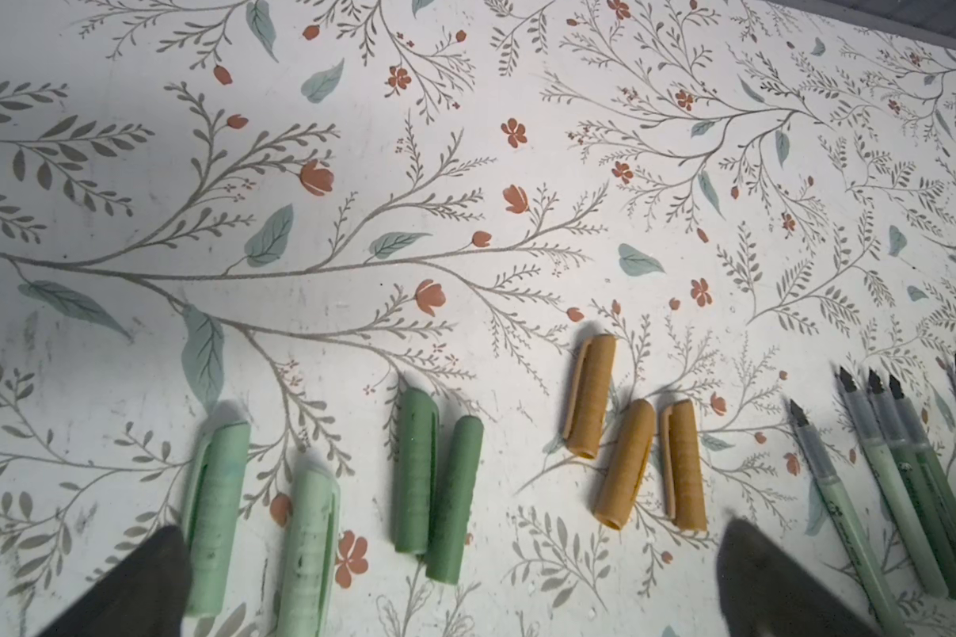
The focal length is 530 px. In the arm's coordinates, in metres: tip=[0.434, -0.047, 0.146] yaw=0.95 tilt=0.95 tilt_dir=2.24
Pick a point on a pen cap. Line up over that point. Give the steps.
Pen cap: at (215, 490)
Where the gripper would land: (332, 526)
Gap right in the picture ≈ -0.042 m
Gap up in the picture ≈ 0.012 m
Picture right, in the arm's axes = (cos(yaw), sin(yaw)) = (cos(0.95), sin(0.95)) = (0.582, 0.813)
Picture up, in the arm's axes = (-sin(yaw), cos(yaw)) = (-0.813, 0.582)
Move = gap right * picture right + gap up * picture up = -0.042 * (0.582, 0.813) + 0.012 * (-0.813, 0.582) = (-0.034, -0.027) m
New position = tip + move = (0.434, -0.047) + (-0.034, -0.027) = (0.400, -0.074) m
Distance to move = sqrt((-0.034)^2 + (-0.027)^2) = 0.043 m
Already lined up (within 0.02 m)? 0.043 >= 0.02, so no
